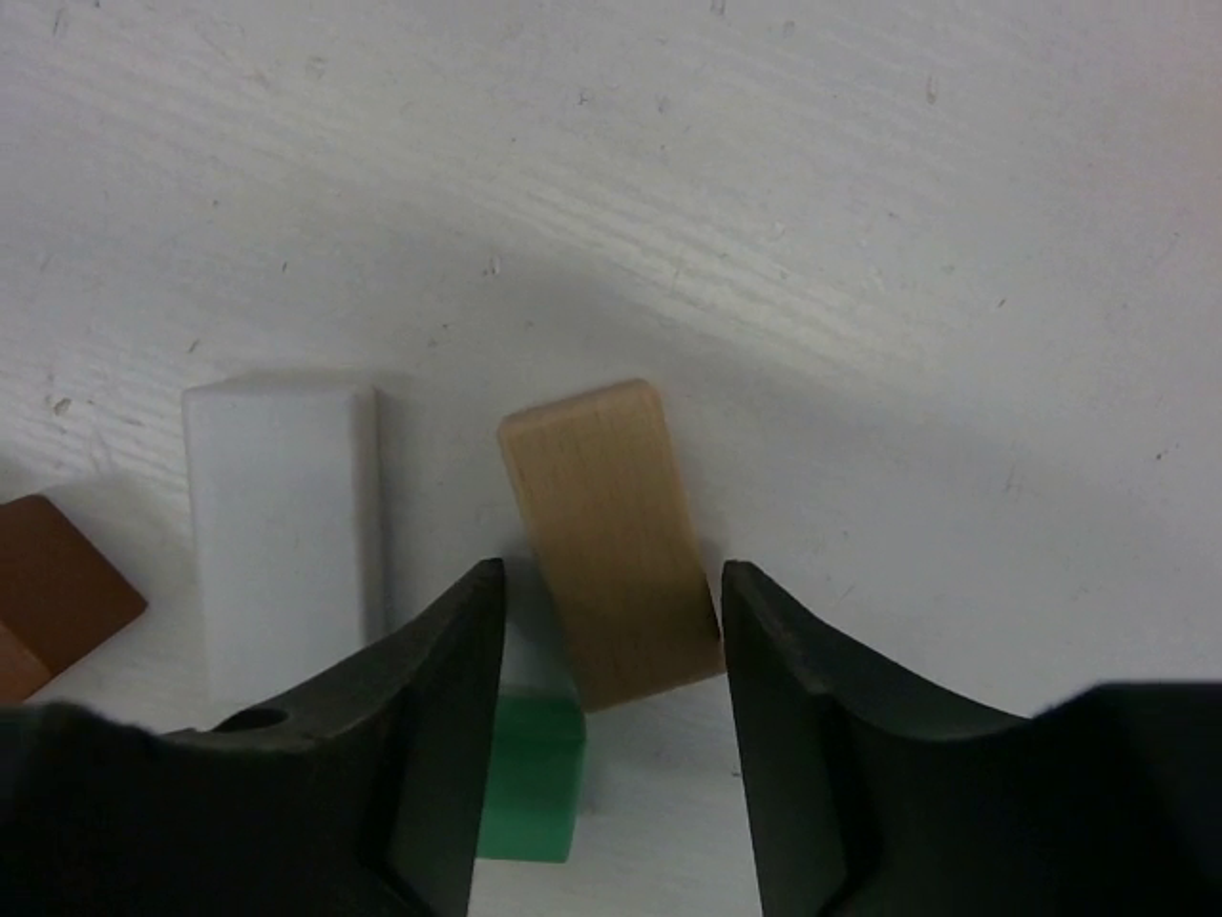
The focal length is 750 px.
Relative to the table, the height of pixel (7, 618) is 3 centimetres.
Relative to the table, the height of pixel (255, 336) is 0 centimetres.
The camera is 15 centimetres above the table.
